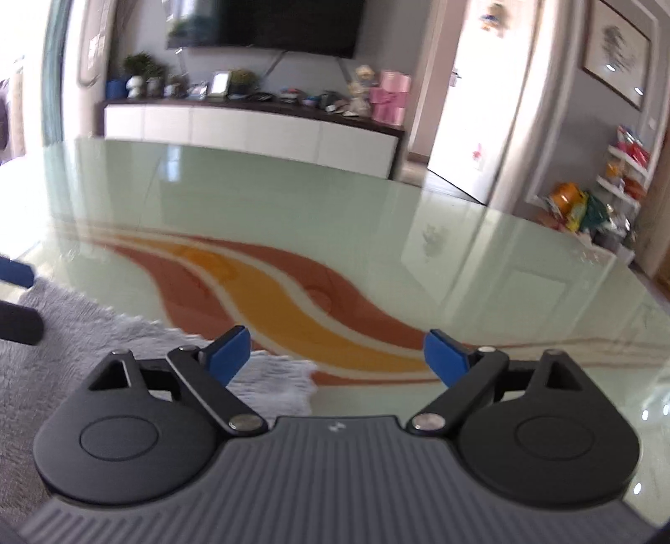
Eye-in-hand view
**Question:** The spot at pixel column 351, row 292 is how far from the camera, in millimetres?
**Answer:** 222mm

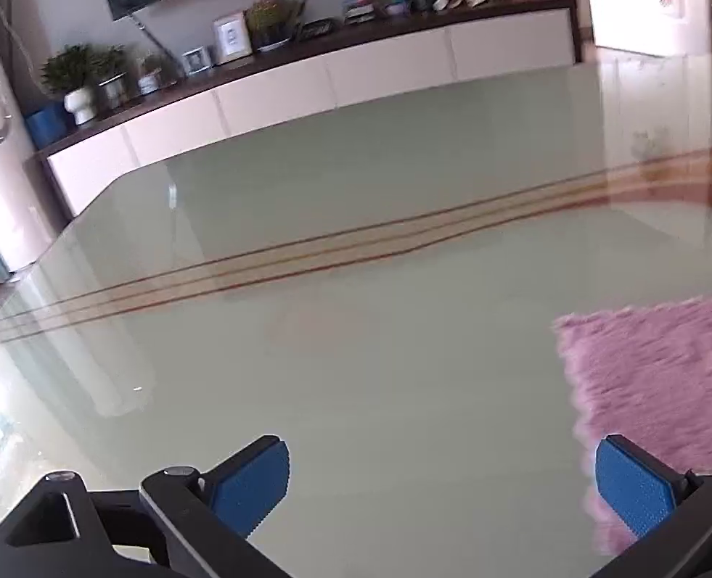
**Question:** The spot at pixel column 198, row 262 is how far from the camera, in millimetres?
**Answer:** 390mm

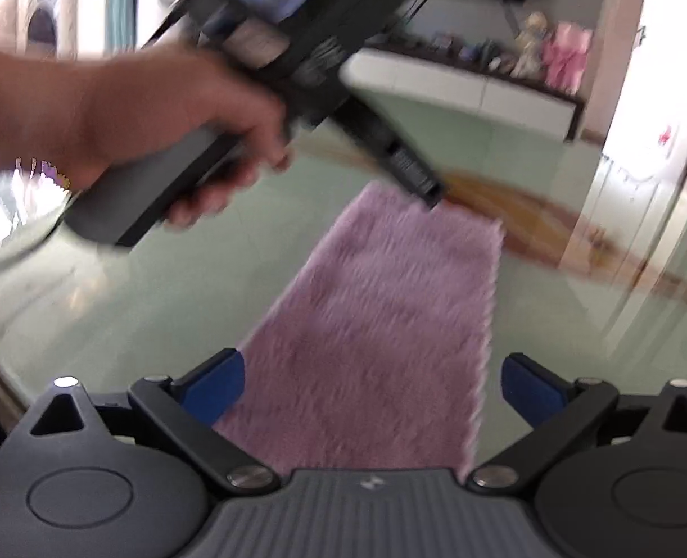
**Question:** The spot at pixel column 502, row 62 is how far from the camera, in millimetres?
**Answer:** 1534mm

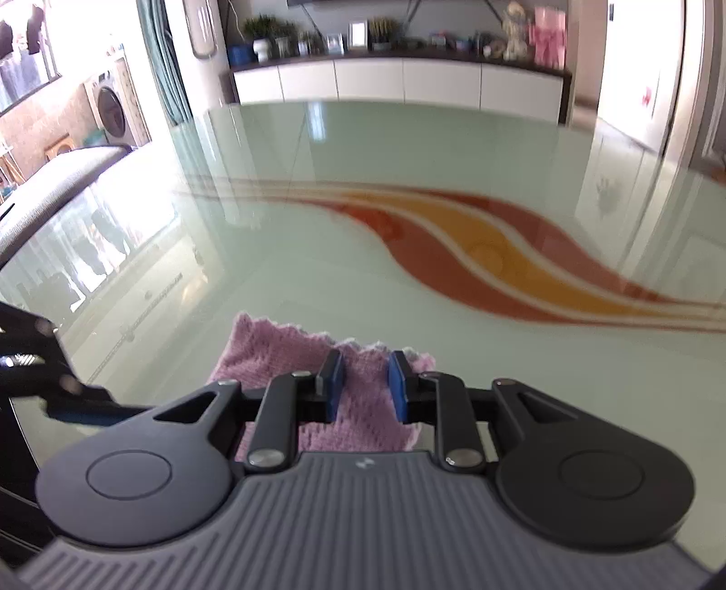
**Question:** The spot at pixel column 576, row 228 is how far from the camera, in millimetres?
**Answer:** 238mm

